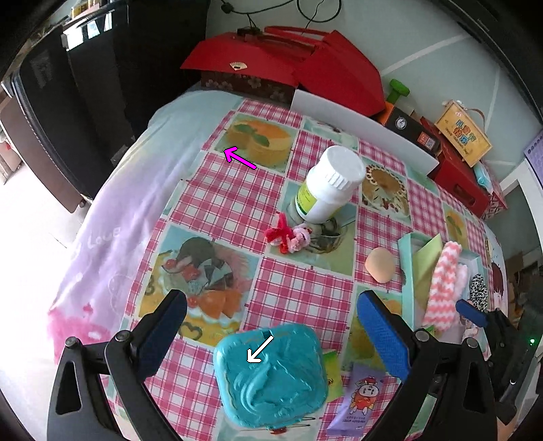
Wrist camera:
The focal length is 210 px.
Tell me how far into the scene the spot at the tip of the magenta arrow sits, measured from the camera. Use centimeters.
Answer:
29.3 cm.
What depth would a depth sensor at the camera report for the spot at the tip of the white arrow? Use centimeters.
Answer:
12.3 cm.
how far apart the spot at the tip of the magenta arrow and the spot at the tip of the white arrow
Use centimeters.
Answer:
27.6 cm.
